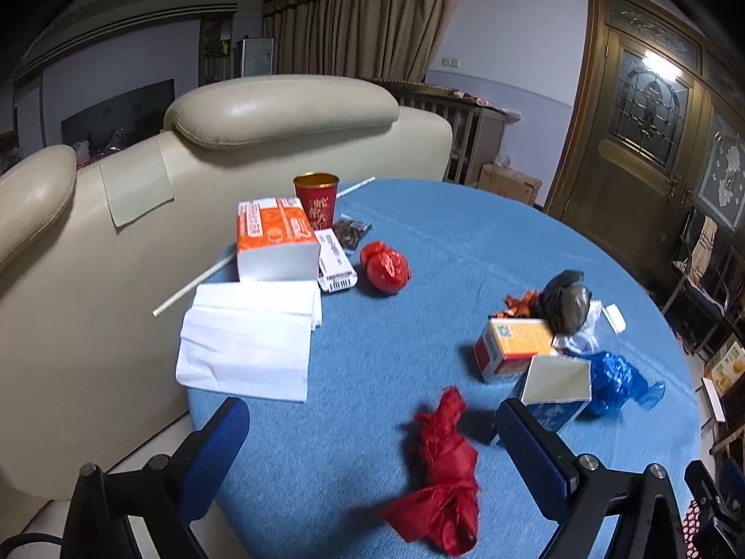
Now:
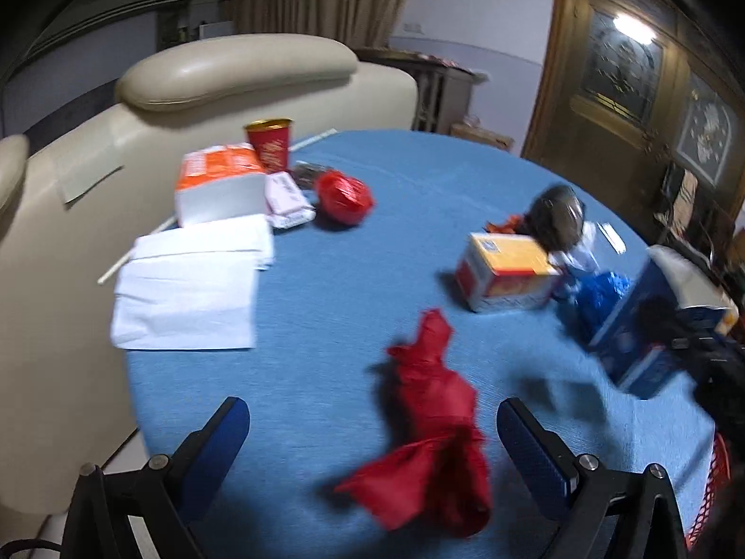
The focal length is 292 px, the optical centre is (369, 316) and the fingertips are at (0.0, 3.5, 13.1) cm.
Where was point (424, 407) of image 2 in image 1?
[437, 462]
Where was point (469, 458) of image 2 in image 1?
[467, 501]
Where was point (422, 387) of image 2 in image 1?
[438, 447]
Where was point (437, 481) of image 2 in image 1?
[442, 516]
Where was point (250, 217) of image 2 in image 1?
[304, 282]
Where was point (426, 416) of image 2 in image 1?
[438, 468]
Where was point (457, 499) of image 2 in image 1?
[455, 529]
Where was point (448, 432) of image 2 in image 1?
[453, 481]
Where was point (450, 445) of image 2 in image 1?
[454, 491]
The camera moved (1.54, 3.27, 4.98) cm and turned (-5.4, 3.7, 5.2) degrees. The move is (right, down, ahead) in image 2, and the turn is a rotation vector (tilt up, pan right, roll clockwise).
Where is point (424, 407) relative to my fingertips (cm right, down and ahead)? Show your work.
Same point in image 1: (437, 462)
Lens distortion: too large to triangulate
Depth ~ 13.4 cm
Right of the camera ~ 2.6 cm
Down from the camera ~ 4.4 cm
From the fingertips = (right, down, depth) - fingertips = (2.6, 4.4, 13.4) - (0.0, 3.5, 13.1) = (2.6, 0.9, 0.3) cm
Between the fingers? maybe
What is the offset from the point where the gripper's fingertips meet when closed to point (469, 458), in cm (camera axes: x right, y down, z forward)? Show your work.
Same point in image 1: (467, 501)
Lens distortion: too large to triangulate
Depth ~ 11.1 cm
Right of the camera ~ 4.4 cm
Down from the camera ~ 6.2 cm
From the fingertips = (right, down, depth) - fingertips = (4.4, 6.2, 11.1) - (0.0, 3.5, 13.1) = (4.4, 2.7, -2.0) cm
Between the fingers? no
